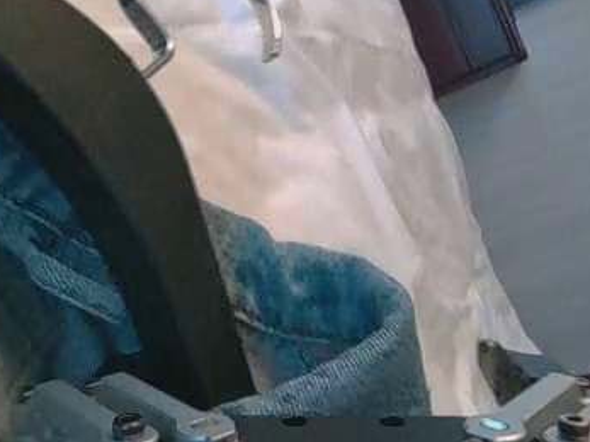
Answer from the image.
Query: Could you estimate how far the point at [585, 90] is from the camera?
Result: I'd say 416.3 cm.
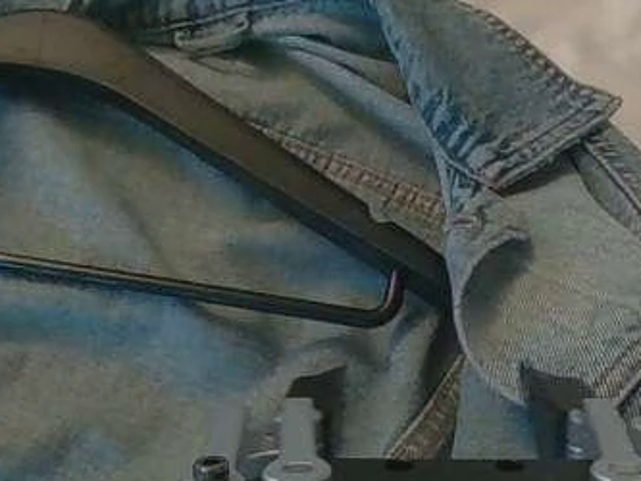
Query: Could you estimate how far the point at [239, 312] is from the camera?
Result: I'd say 35.1 cm.
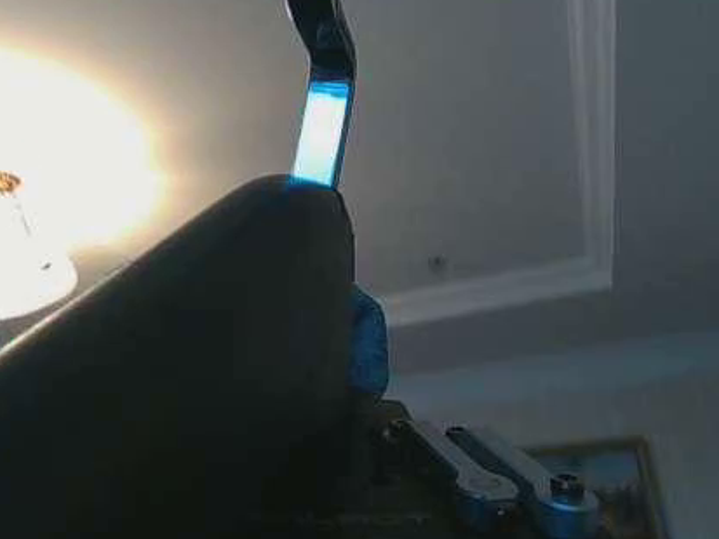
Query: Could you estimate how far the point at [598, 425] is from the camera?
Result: I'd say 528.8 cm.
